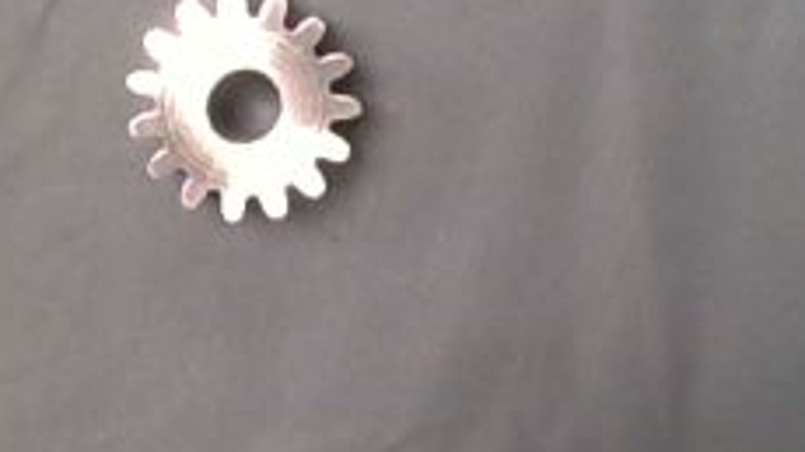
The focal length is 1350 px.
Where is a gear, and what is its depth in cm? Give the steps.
Pixel: (204, 54)
Opposite edges: (152, 103), (358, 103)
Span in pixels = 358 - 152 = 206 px
Actual span ~ 4.6 cm
Depth = focal length * actual span / span in pixels = 1350 * 4.6 / 206 = 30.1 cm
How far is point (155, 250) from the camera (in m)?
0.327
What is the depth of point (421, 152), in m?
0.324
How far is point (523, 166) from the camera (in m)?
0.326
